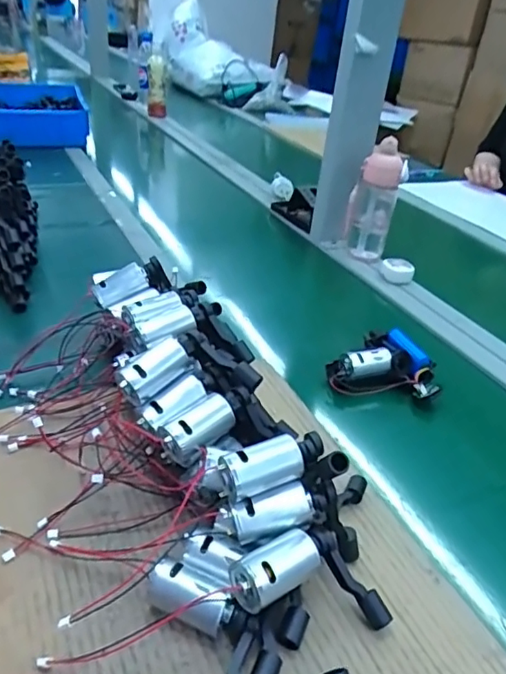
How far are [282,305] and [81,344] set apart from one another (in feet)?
1.96

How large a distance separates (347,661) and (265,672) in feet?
0.21

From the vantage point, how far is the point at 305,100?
2.42 m

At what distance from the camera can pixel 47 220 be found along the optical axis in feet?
3.39

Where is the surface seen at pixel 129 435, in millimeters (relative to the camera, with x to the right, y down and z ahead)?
(-106, 85, 464)

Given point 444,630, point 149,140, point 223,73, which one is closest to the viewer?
point 444,630

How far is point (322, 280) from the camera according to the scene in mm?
1092

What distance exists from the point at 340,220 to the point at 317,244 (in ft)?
0.21

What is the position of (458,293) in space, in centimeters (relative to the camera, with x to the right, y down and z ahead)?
(76.8, -16.1, 203.0)

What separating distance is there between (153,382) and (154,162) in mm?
1981

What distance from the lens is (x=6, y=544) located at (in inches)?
16.97

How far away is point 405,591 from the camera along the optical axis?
426 mm

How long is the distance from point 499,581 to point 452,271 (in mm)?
1295

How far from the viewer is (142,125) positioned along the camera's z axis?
2.06m

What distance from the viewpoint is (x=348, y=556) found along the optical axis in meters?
0.44

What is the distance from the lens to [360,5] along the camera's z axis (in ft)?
2.69

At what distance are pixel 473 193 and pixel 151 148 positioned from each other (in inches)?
50.15

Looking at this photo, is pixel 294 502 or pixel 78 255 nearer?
pixel 294 502

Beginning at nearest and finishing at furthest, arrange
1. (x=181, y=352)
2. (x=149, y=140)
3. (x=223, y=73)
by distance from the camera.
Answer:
1. (x=181, y=352)
2. (x=149, y=140)
3. (x=223, y=73)

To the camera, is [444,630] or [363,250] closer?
[444,630]

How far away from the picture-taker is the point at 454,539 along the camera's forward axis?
1.03 meters

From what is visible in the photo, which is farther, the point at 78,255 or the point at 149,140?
the point at 149,140

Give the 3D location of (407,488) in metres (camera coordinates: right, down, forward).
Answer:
(0.302, 0.298, 1.063)
